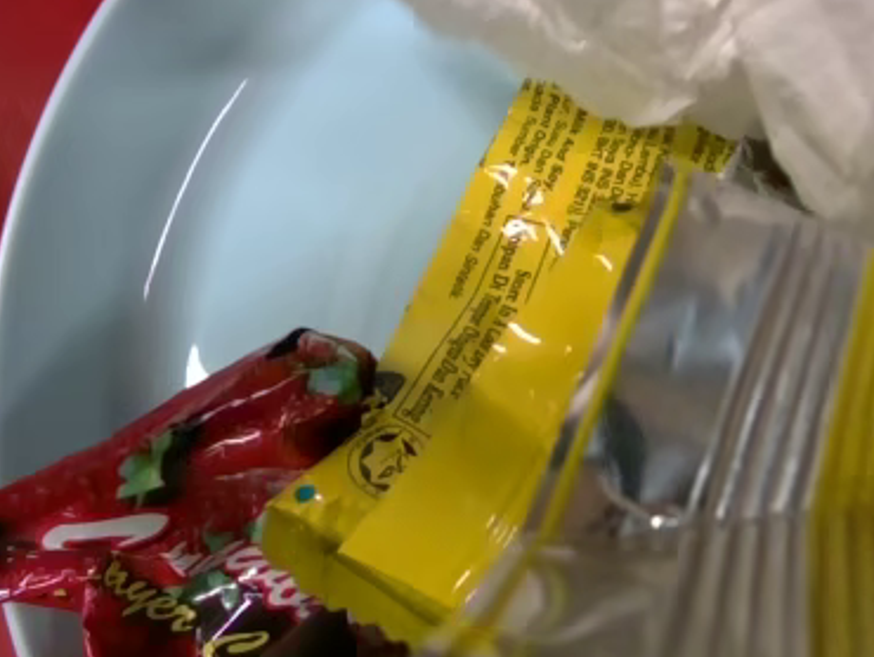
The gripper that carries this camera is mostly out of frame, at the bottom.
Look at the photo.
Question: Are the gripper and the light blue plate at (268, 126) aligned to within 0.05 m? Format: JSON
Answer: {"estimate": false}

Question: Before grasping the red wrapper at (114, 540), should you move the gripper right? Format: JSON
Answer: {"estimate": false}

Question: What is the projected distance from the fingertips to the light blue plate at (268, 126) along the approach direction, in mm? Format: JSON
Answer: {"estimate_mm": 44}

